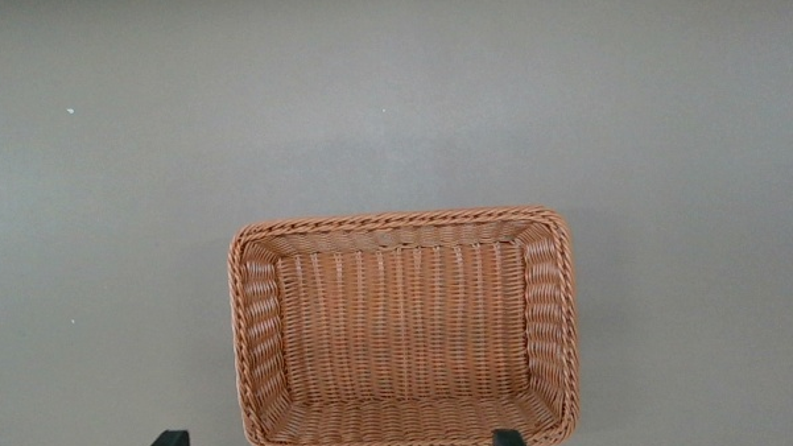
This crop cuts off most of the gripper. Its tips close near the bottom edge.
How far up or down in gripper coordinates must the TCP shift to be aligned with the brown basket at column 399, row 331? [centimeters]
6.8 down
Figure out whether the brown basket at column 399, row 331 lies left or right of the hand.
right
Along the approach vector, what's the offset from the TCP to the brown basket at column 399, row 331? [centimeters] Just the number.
40.9
